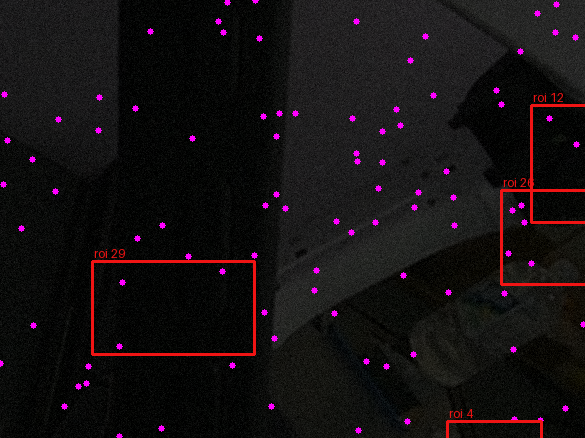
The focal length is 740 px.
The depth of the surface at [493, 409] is 300cm.
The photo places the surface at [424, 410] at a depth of 94cm.
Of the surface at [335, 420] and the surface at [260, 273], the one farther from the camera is the surface at [335, 420].
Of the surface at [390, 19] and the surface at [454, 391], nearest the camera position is the surface at [390, 19].
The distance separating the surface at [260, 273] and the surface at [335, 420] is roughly 77cm.
